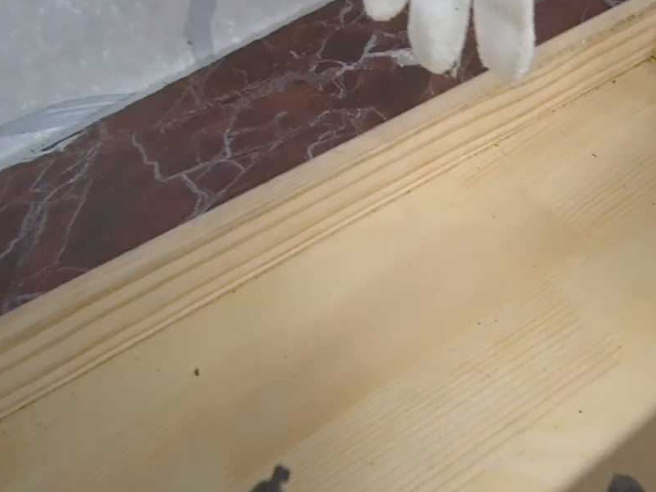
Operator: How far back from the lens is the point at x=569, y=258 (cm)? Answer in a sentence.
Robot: The point at x=569, y=258 sits about 29.7 cm away.
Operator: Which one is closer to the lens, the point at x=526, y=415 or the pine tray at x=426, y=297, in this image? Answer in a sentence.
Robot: The point at x=526, y=415 is closest.
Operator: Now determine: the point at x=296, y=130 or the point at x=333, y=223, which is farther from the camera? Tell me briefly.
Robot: The point at x=296, y=130, by depth.
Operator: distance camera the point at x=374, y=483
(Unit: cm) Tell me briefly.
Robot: Approximately 26.1 cm.
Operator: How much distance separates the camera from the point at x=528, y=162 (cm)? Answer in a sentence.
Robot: It's roughly 33.9 cm from the lens.
